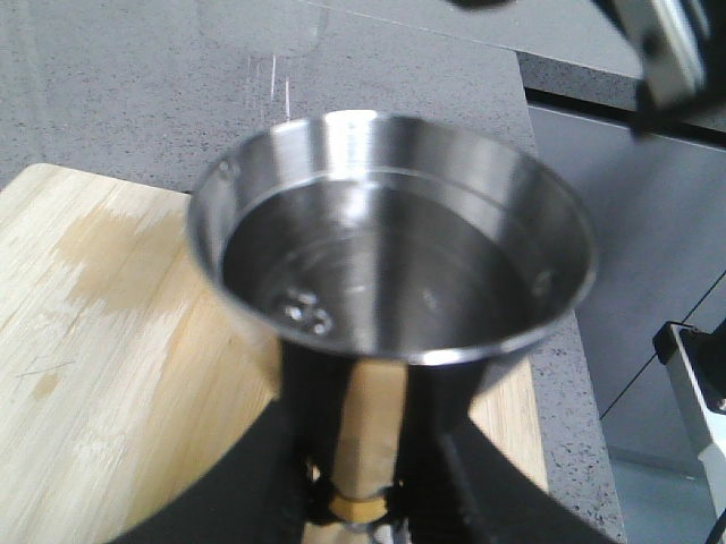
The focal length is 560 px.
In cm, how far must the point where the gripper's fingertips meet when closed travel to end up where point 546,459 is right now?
17.3

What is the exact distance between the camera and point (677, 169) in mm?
739

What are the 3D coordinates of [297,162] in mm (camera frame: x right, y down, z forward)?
(-11, -14, 92)

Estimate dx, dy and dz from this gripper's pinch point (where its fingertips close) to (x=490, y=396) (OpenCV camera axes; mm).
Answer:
(58, 33, 137)

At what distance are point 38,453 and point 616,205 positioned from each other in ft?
2.52

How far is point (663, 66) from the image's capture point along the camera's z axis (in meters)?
0.19

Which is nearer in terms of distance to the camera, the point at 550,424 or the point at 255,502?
the point at 255,502

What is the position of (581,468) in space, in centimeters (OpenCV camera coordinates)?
(9.8, 9.9, 25.5)

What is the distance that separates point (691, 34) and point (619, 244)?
721mm

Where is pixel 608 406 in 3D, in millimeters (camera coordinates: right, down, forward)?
(487, 312, 1121)

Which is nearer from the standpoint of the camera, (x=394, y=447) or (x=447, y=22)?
(x=394, y=447)

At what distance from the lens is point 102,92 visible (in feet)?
1.37

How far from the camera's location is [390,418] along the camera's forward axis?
0.216 ft

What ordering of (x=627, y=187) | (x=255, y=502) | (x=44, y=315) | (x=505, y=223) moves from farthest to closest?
(x=627, y=187) → (x=44, y=315) → (x=505, y=223) → (x=255, y=502)

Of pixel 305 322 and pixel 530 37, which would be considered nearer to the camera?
pixel 305 322

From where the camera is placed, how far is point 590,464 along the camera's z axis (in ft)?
0.85

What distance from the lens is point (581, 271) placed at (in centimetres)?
7.2

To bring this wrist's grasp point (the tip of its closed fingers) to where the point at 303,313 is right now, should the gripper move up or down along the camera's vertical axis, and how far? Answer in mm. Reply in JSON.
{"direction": "up", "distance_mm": 21}

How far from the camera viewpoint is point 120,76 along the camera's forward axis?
440 mm

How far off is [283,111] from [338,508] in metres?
0.39

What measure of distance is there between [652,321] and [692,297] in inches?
2.98

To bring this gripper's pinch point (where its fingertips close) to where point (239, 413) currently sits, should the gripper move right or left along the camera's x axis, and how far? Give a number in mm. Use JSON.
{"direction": "left", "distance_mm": 49}

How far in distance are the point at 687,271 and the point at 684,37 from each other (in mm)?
789

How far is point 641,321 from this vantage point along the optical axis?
0.94 m

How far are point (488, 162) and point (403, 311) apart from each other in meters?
0.03

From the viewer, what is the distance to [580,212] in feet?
0.25

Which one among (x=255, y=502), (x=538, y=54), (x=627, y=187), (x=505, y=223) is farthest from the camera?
(x=627, y=187)
